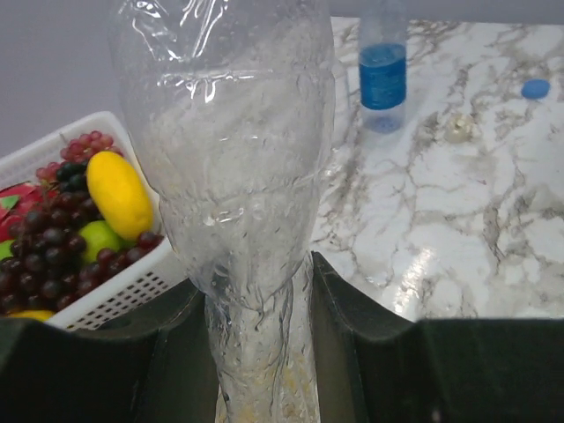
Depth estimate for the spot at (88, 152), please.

490 millimeters from the camera.

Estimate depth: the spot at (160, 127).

75 millimeters, roughly.

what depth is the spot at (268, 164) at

79 millimeters, roughly.

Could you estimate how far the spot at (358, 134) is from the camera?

The spot at (358, 134) sits about 520 millimeters away.

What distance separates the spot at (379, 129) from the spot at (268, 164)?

I get 465 millimeters.

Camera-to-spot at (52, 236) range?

About 352 millimeters from the camera.

